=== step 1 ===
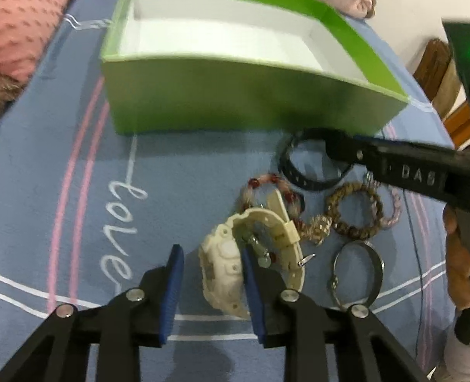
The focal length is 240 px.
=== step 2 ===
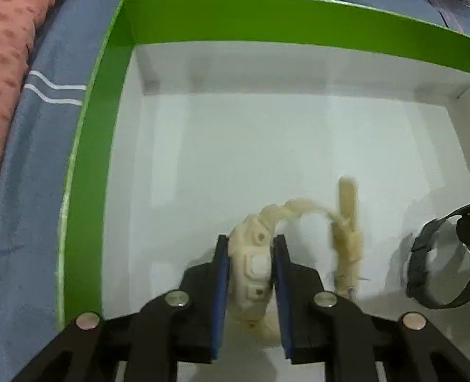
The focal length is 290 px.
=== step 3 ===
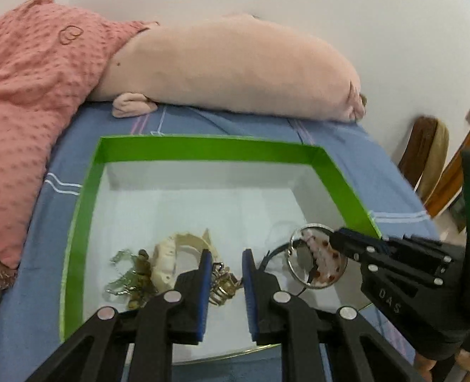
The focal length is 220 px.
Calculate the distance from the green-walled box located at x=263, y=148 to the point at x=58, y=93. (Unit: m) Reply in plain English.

Straight-line distance, the green-walled box located at x=263, y=148 to the point at x=58, y=93: 0.33 meters.

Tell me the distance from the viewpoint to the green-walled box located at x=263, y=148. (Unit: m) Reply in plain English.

Looking through the camera, the green-walled box located at x=263, y=148 is about 0.26 meters away.

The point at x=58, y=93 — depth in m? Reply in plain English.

In this image, the depth of the point at x=58, y=93 is roughly 0.24 meters.

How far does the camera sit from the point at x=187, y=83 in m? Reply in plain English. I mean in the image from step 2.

The camera is separated from the point at x=187, y=83 by 0.18 meters.

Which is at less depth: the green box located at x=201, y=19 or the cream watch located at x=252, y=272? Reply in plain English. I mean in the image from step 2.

Out of the green box located at x=201, y=19 and the cream watch located at x=252, y=272, closest to the camera is the cream watch.

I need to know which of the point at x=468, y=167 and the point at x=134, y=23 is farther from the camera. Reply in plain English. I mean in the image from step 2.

Of the point at x=468, y=167 and the point at x=134, y=23, the one farther from the camera is the point at x=468, y=167.

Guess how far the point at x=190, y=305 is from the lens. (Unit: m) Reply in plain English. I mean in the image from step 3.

Measured from the camera, the point at x=190, y=305 is 0.07 meters away.

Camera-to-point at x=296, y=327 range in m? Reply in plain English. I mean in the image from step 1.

The range from the camera to the point at x=296, y=327 is 0.06 meters.

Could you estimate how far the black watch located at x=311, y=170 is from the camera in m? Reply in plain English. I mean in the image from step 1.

In camera coordinates, the black watch located at x=311, y=170 has a depth of 0.20 meters.

